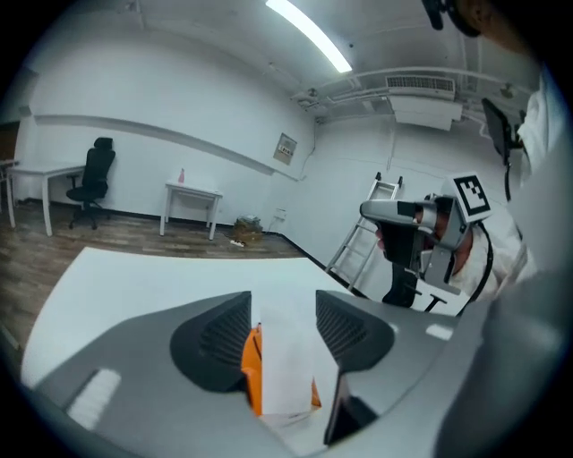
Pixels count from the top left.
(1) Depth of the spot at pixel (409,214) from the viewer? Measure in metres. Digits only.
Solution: 0.13
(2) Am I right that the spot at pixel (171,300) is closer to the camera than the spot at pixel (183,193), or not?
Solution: Yes
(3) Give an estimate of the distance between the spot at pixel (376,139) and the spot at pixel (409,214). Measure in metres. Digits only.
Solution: 2.49
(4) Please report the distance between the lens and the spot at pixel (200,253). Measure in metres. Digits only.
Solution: 1.45
